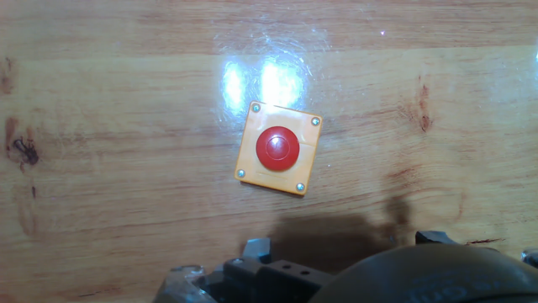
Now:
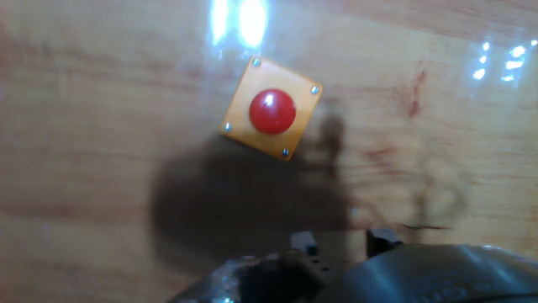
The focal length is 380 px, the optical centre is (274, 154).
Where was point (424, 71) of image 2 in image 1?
[425, 86]
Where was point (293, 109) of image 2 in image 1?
[297, 142]
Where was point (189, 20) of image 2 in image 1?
[196, 87]
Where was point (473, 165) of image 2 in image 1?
[505, 167]
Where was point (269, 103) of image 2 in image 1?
[273, 141]
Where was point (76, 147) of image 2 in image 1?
[115, 220]
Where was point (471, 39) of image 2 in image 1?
[465, 46]
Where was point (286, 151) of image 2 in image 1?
[300, 185]
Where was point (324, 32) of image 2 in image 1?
[318, 71]
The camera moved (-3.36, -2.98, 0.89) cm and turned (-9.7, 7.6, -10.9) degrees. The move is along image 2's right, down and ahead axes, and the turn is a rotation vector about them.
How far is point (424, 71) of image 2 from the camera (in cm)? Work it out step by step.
Same point in image 1: (425, 86)
Lens distortion: small
Without the rotation = (425, 86) rotated by (9.7, -7.6, 10.9) degrees = (390, 47)
Shift in x = 390 - 424 = -34 px
Pixels from centre = 390 - 274 = 116 px
Depth = (focal length * move right - pixels from centre * move ahead) / shift = (380 * (-3.36) - 116 * 0.89) / (-34) = (-1276.8 - 103.24) / (-34) = -1380.04 / (-34) = 40.6 cm
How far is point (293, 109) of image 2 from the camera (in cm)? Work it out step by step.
Same point in image 1: (297, 142)
Lens distortion: small
Without the rotation = (297, 142) rotated by (9.7, -7.6, 10.9) degrees = (255, 77)
Shift in x = 255 - 293 = -38 px
Pixels from centre = 255 - 274 = -19 px
Depth = (focal length * move right - pixels from centre * move ahead) / shift = (380 * (-3.36) - (-19) * 0.89) / (-38) = (-1276.8 - (-16.91)) / (-38) = -1259.89 / (-38) = 33.2 cm
